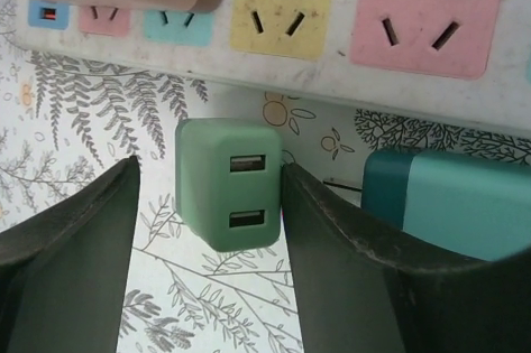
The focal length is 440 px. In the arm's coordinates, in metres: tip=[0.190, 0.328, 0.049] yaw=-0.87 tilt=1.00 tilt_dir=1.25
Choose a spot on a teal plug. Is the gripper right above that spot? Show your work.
Teal plug: at (459, 203)
Going straight down, the gripper lands at: (209, 172)
Offset right in the picture ~ 0.073 m
Offset up in the picture ~ 0.000 m
Picture right, in the arm's axes = (cos(yaw), sin(yaw)) = (cos(-0.87), sin(-0.87)) = (0.645, -0.764)
Picture up, in the arm's axes = (-sin(yaw), cos(yaw)) = (0.764, 0.645)
Move = offset right * picture right + offset up * picture up = 0.073 * (0.645, -0.764) + 0.000 * (0.764, 0.645) = (0.047, -0.056) m
Goal = tip + move = (0.190, 0.328) + (0.047, -0.056) = (0.237, 0.272) m
Distance to move = sqrt(0.047**2 + (-0.056)**2) = 0.073 m
Lined up (within 0.02 m)? 0.073 >= 0.02, so no
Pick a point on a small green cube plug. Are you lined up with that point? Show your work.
Small green cube plug: at (228, 183)
Going straight down, the gripper lands at: (209, 172)
Offset right in the picture ~ 0.011 m
Offset up in the picture ~ 0.000 m
Picture right, in the arm's axes = (cos(yaw), sin(yaw)) = (cos(-0.87), sin(-0.87)) = (0.645, -0.764)
Picture up, in the arm's axes = (-sin(yaw), cos(yaw)) = (0.764, 0.645)
Move = offset right * picture right + offset up * picture up = 0.011 * (0.645, -0.764) + 0.000 * (0.764, 0.645) = (0.007, -0.008) m
Goal = tip + move = (0.190, 0.328) + (0.007, -0.008) = (0.197, 0.320) m
Distance to move = sqrt(0.007**2 + (-0.008)**2) = 0.011 m
Lined up (within 0.02 m)? 0.011 < 0.02, so yes
